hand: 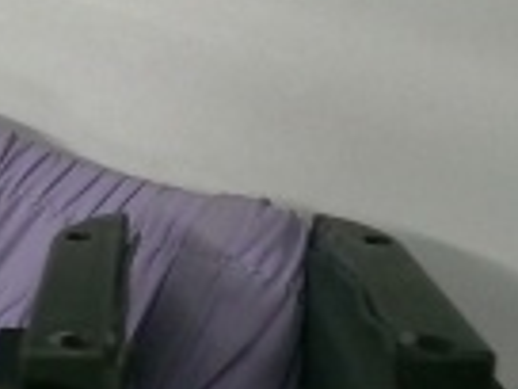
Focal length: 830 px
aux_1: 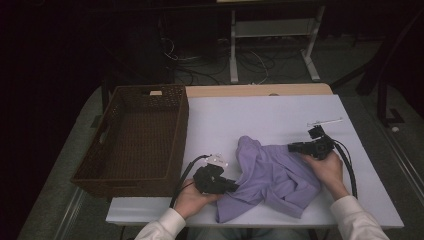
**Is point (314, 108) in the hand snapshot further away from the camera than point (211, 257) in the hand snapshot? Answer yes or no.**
Yes.

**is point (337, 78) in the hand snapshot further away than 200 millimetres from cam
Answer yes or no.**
No.

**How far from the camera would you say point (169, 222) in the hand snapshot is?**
Close to 107 millimetres.

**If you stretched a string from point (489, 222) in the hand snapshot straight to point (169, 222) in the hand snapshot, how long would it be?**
Around 43 millimetres, point to point.

